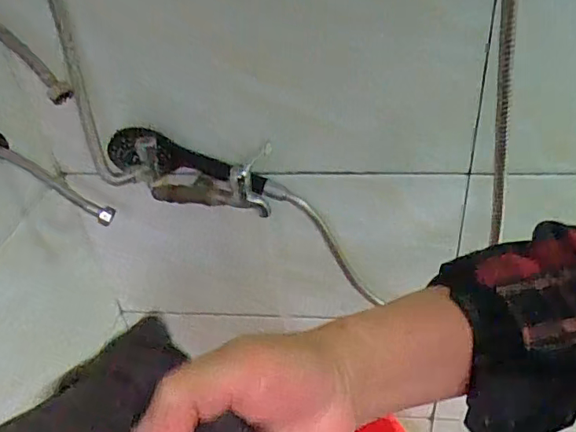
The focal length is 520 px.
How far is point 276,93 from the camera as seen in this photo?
2.226 feet

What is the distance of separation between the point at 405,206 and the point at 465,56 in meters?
0.226

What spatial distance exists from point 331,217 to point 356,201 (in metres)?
0.048

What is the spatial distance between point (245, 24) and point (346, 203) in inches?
11.26

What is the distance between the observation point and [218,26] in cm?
62.3

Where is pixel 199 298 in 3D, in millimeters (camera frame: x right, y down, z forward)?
(-156, 146, 916)

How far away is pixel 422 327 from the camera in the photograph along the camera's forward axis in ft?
0.924

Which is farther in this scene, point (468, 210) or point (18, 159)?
point (468, 210)

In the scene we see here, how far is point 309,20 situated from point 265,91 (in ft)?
0.438

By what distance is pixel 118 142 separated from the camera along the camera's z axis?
676 millimetres

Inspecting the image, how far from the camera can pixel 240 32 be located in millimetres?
614

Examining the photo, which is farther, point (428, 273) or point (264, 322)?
point (264, 322)

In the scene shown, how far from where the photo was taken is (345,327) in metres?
0.270

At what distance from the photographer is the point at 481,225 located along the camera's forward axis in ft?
2.459

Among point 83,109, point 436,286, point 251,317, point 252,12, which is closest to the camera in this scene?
point 436,286

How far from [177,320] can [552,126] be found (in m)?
0.697

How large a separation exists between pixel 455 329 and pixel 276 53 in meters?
0.450

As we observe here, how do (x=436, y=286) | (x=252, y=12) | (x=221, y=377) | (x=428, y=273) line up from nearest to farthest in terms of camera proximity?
(x=221, y=377) → (x=436, y=286) → (x=252, y=12) → (x=428, y=273)

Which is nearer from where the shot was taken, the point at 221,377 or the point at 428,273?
the point at 221,377

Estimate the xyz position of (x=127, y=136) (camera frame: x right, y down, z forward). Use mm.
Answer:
(-204, -102, 671)

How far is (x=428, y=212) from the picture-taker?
2.468 feet

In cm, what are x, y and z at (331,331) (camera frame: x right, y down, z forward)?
(2.2, 5.9, 26.4)

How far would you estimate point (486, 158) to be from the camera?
26.53 inches
